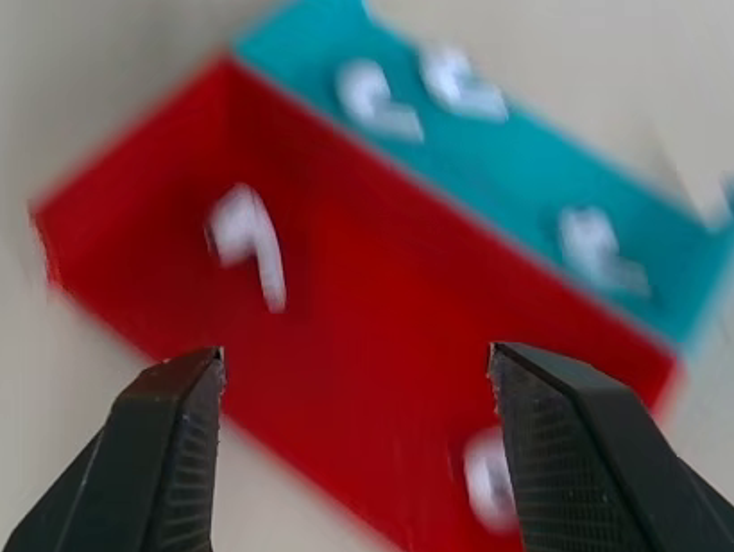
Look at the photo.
Depth comparison of the point at x=199, y=472 and the point at x=543, y=321: the farther is the point at x=543, y=321.
Depth comparison of the point at x=228, y=214 and the point at x=580, y=171: the farther is the point at x=580, y=171.
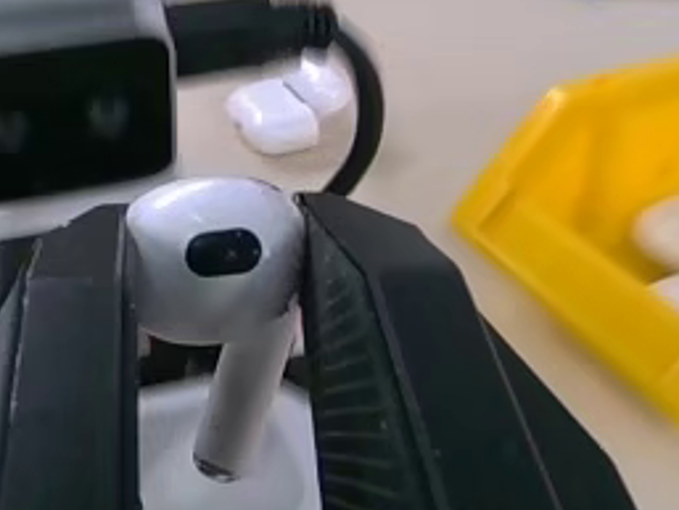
Depth comparison of the earbud @ x=217, y=273 and the point at x=524, y=328: the farther is the point at x=524, y=328.
Depth comparison of the point at x=392, y=381 and the point at x=476, y=207: the farther is the point at x=476, y=207.
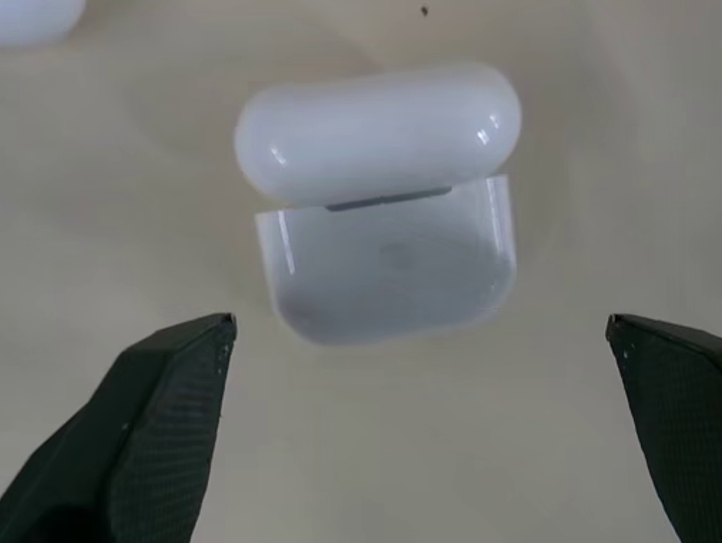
Depth comparison of the point at x=262, y=130 and the point at x=403, y=43: the farther is the point at x=403, y=43.
